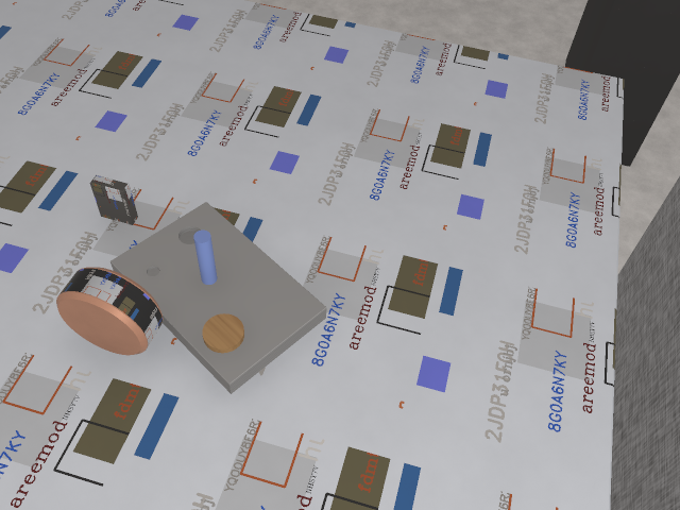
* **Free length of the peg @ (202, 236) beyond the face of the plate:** 62 mm
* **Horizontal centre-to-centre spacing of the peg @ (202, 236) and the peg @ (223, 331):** 65 mm
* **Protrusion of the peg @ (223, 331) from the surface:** 7 mm
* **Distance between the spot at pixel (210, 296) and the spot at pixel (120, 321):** 99 mm
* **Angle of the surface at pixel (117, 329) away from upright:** 0°
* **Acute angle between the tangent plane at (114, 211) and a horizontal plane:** 90°
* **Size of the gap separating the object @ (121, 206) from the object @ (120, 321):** 105 mm
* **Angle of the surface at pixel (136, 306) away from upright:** 41°
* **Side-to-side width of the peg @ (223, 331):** 36 mm
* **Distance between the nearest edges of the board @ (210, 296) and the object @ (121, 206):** 38 mm
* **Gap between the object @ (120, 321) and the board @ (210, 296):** 8 mm
